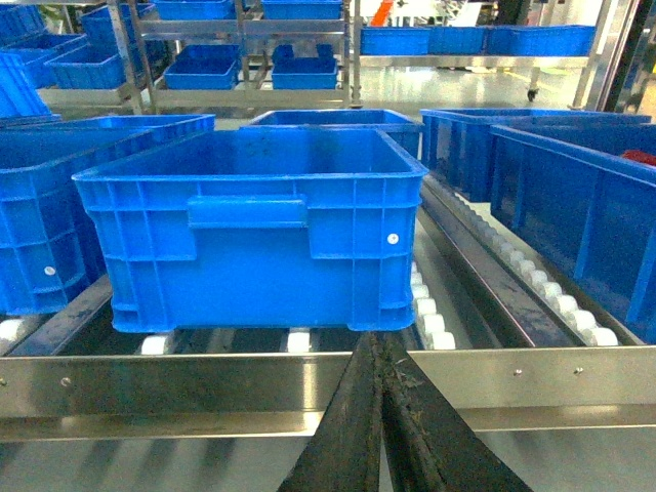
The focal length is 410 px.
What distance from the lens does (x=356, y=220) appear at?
14.66 inches

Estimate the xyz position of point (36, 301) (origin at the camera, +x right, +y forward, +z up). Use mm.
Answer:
(-328, 454, -53)

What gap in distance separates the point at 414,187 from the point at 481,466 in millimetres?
320

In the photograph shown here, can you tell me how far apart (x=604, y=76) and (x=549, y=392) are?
98.1cm

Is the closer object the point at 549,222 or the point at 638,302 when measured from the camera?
the point at 638,302

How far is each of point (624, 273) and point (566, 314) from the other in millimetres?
76

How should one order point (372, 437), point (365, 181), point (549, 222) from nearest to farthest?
point (372, 437) → point (365, 181) → point (549, 222)

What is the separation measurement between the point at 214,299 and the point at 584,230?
0.44 m

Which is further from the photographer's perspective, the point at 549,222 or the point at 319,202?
the point at 549,222

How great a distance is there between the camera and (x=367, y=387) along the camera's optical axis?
0.08 m

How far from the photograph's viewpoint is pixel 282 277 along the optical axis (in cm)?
39.6

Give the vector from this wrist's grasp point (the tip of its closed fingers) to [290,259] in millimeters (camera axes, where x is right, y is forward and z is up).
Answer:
(-49, 287, 18)

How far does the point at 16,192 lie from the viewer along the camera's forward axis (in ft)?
1.35

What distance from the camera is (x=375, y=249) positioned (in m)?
0.39

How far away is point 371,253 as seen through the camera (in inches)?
15.19

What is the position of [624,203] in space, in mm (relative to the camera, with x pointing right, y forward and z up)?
(305, 426, 53)

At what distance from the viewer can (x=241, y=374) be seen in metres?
0.36

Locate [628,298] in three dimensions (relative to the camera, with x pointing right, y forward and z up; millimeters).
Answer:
(314, 432, -47)

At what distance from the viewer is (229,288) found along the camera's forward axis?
1.319 ft

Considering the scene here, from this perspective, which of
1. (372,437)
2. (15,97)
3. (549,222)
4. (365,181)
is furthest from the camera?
(15,97)

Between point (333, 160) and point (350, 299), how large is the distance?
1.395ft

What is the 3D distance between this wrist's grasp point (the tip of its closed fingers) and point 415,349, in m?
0.36

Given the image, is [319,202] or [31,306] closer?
[319,202]

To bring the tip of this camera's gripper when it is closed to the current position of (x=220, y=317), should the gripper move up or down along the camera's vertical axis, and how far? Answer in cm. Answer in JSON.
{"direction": "down", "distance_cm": 4.1}

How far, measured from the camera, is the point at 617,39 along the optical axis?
98.3 centimetres

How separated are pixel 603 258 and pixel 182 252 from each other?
46.0 centimetres

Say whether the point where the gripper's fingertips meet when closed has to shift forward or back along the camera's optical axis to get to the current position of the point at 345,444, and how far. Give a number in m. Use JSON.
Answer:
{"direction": "back", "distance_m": 0.036}
